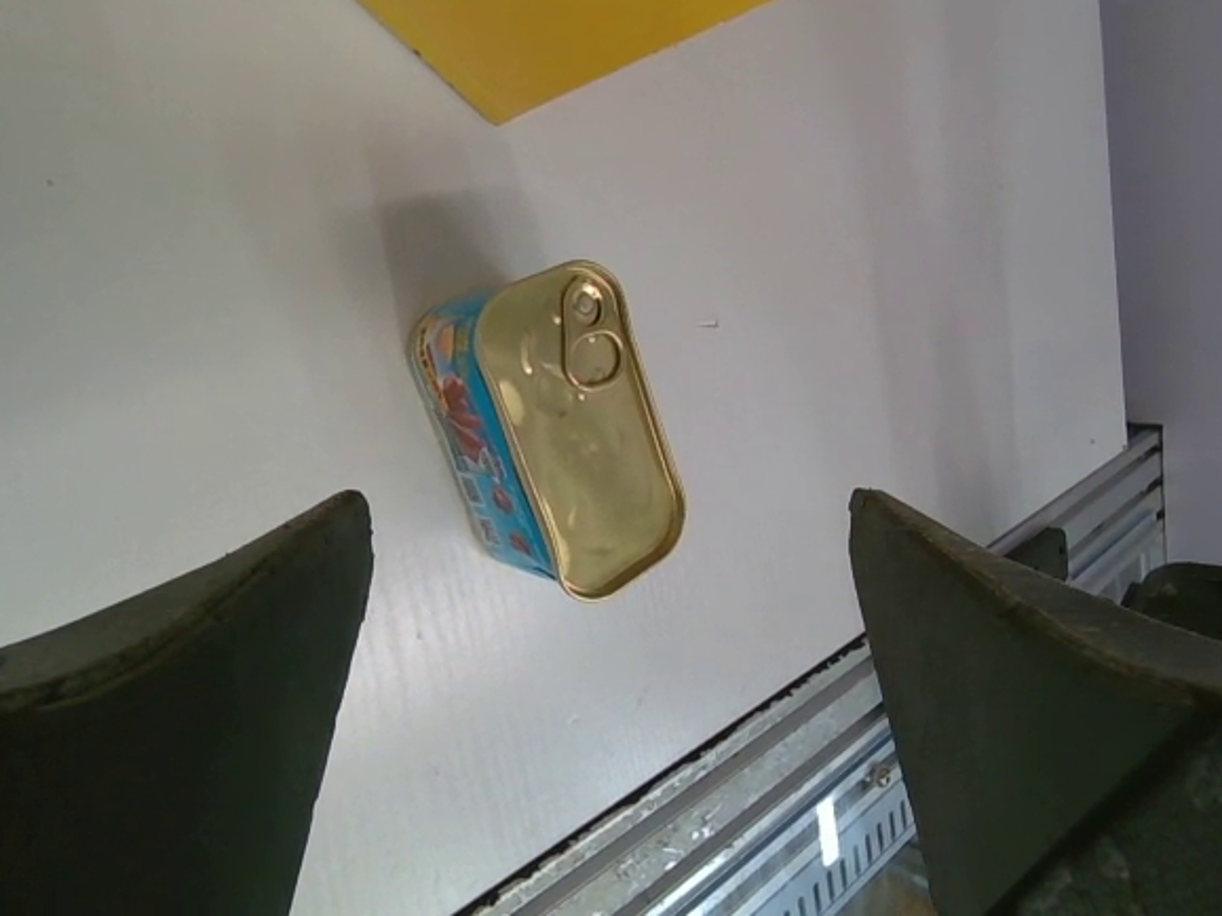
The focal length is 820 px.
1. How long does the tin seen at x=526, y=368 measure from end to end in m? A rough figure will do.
0.10
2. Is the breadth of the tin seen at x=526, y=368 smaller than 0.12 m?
yes
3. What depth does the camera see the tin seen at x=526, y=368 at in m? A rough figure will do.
0.24
